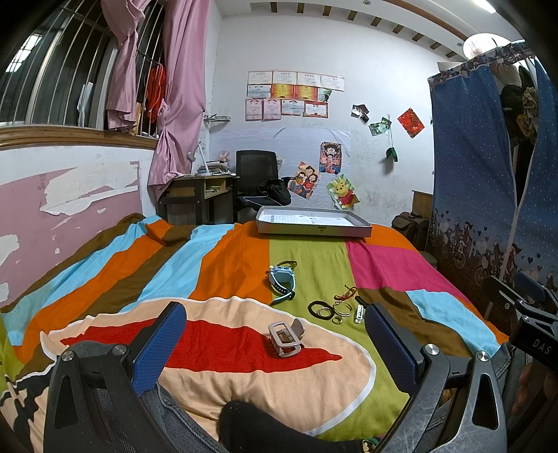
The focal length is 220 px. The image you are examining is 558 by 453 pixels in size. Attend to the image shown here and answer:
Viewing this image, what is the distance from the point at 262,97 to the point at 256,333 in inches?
100.72

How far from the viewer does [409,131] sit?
2.098m

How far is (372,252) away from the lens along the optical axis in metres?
0.576

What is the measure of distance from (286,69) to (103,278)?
8.922ft

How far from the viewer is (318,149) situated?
2268mm

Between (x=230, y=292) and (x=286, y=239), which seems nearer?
(x=230, y=292)

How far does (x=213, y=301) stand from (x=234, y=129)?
92.10 inches

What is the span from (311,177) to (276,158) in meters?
0.460

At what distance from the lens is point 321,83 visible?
6.589 ft

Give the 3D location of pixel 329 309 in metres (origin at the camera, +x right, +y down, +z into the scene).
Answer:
(0.117, 0.146, 0.443)

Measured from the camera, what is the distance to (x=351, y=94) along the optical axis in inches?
79.77

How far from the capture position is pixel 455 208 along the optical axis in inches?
36.76

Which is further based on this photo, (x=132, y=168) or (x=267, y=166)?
(x=267, y=166)

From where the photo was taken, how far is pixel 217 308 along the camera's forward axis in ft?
1.307

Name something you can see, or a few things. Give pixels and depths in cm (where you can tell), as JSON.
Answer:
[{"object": "black office chair", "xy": [256, 181], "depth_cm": 213.0}, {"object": "small ring", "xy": [337, 320]}, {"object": "light-blue watch", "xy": [281, 280], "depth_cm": 49.2}, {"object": "desk", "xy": [195, 190], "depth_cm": 129.1}, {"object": "white clip", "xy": [359, 312], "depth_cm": 42.9}, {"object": "grey tray", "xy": [314, 229], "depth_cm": 60.2}]

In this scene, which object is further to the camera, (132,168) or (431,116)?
(431,116)

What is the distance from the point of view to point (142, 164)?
3.642ft

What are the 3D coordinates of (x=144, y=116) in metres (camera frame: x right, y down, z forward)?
(-0.890, -0.854, 1.065)
